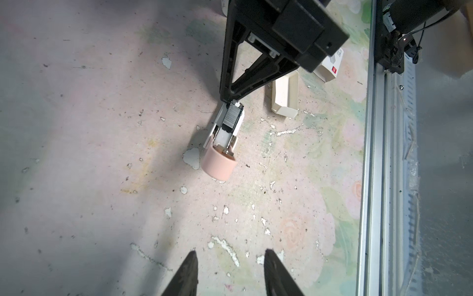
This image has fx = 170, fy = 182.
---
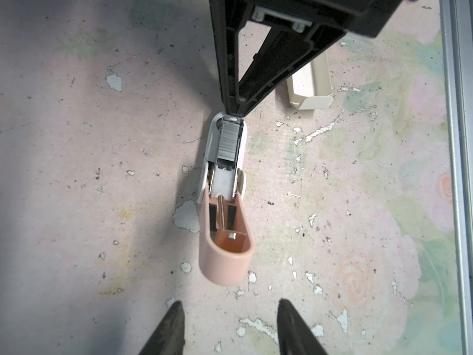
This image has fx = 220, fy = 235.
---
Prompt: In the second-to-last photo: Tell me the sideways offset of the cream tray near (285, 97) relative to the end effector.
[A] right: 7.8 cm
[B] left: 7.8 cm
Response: [A] right: 7.8 cm

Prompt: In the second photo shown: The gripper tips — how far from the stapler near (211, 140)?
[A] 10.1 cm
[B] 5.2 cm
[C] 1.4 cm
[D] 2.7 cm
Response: [A] 10.1 cm

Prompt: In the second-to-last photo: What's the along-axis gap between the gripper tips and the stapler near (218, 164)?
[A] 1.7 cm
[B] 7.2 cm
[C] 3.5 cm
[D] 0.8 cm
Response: [C] 3.5 cm

